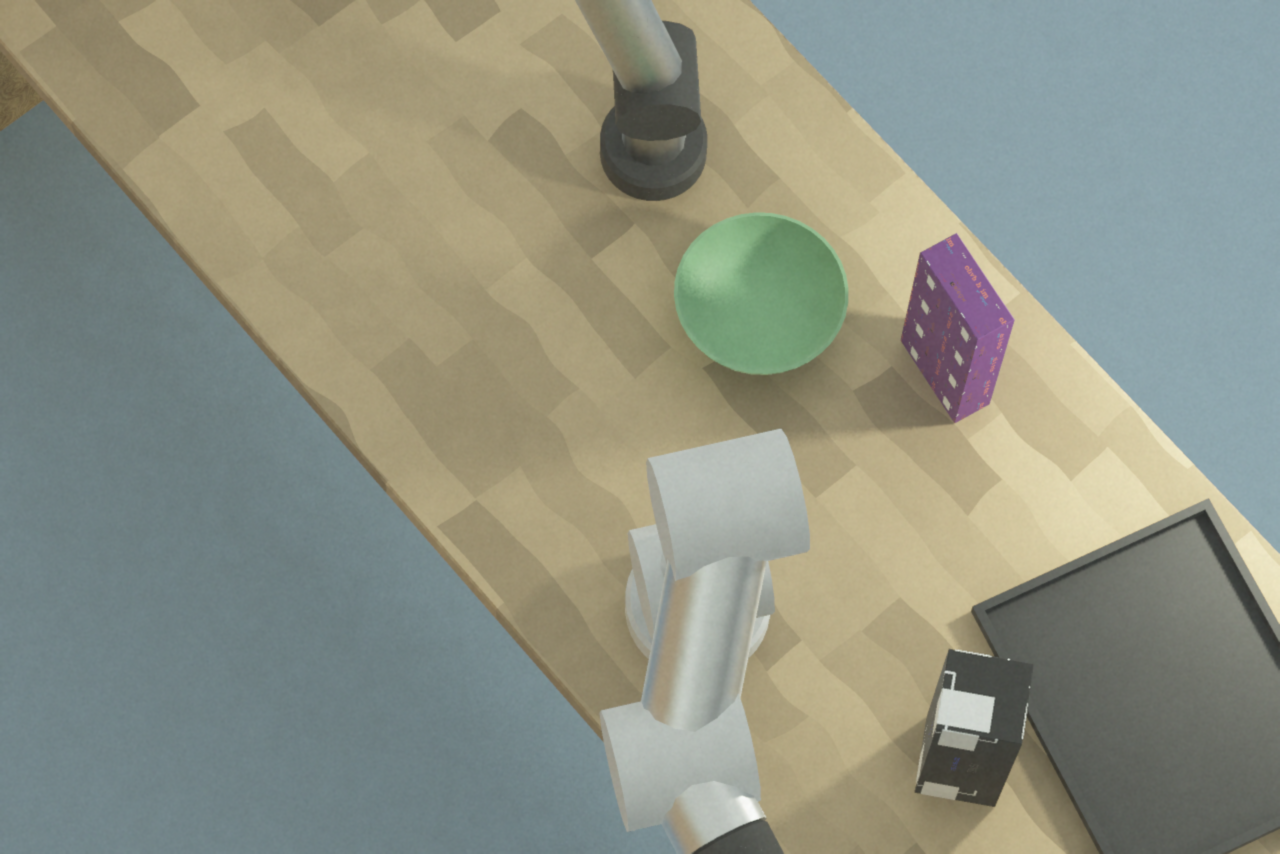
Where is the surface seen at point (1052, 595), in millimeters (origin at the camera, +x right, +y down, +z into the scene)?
(344, 141, 2961)

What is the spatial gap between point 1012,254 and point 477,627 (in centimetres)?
71.9

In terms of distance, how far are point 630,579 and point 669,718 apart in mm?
368

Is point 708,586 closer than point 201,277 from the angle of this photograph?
Yes

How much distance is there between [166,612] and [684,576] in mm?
1286

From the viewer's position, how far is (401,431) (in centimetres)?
300.8

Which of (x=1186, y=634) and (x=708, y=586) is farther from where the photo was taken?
(x=1186, y=634)

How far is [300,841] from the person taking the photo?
11.940 feet

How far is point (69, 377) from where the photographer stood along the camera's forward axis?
3.814 m

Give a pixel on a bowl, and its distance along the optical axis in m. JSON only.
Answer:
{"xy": [761, 293], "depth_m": 3.052}

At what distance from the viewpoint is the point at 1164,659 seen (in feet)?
9.655

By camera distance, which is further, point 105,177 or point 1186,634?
point 105,177

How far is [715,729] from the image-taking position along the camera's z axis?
2.571m

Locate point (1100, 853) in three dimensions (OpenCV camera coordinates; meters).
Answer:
(0.374, 0.347, 2.884)

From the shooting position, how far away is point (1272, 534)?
3770 mm

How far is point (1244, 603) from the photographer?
296.1cm

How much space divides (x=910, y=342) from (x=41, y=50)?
0.809m

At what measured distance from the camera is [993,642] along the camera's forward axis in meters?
2.935
